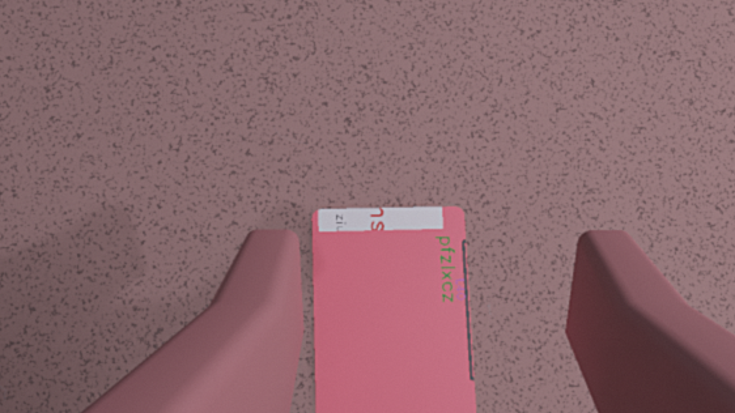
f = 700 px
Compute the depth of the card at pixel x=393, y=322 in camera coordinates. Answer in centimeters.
about 24.1 cm
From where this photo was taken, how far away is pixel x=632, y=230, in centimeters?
about 25.5 cm
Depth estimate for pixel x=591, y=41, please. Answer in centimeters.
about 26.7 cm
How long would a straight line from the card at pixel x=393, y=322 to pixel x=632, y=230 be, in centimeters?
about 9.4 cm
